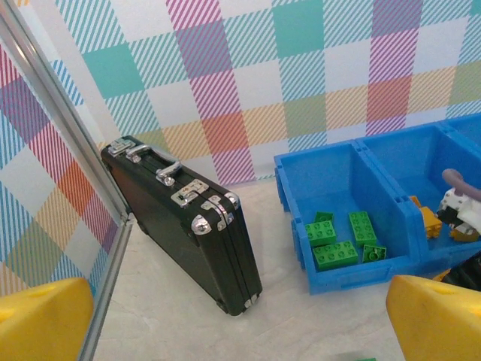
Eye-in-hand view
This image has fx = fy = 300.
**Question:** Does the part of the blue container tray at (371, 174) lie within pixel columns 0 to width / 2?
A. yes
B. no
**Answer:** B

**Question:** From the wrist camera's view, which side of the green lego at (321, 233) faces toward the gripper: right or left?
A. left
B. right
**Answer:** A

